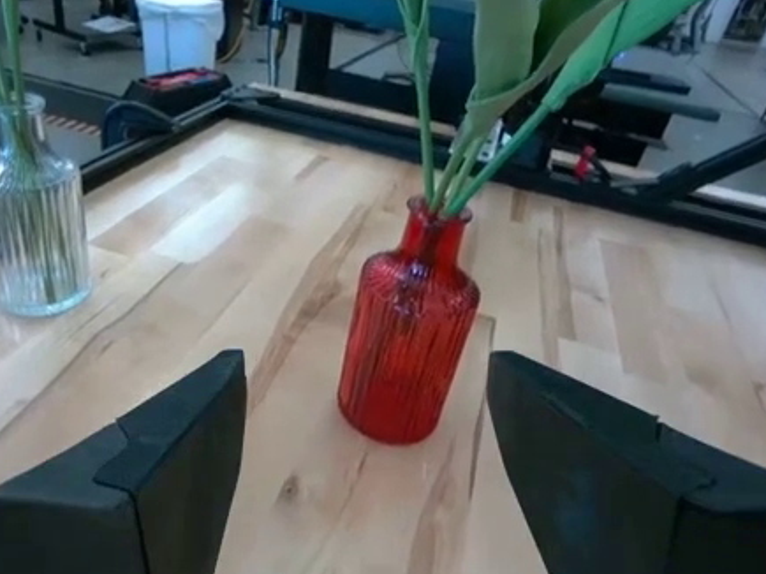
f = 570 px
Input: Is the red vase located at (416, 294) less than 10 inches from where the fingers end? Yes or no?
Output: yes
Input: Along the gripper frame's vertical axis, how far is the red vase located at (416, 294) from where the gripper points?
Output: down by 1.7 inches
